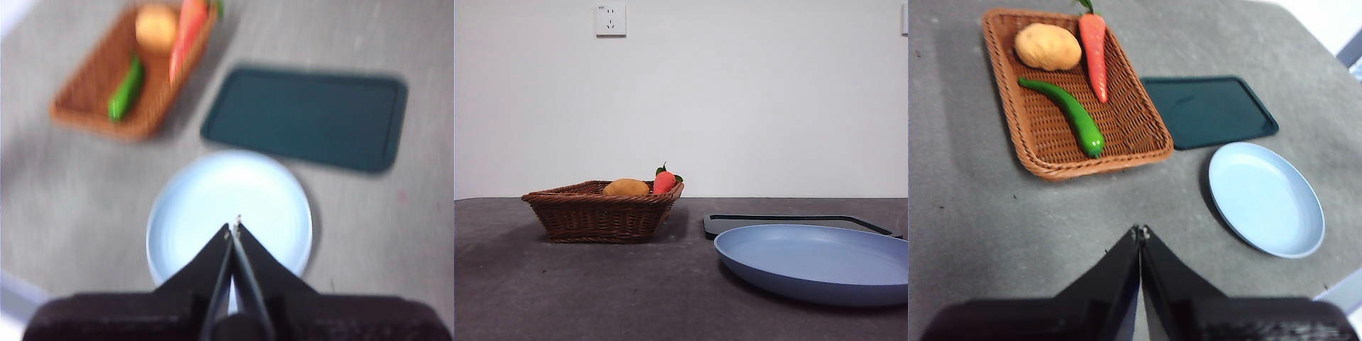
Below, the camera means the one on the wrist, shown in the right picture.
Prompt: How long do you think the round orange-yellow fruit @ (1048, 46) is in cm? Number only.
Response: 9.0

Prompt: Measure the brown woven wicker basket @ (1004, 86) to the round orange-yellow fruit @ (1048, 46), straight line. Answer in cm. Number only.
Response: 10.7

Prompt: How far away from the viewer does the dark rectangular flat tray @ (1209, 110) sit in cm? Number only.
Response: 59.7

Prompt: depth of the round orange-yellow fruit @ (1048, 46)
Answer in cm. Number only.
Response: 45.0

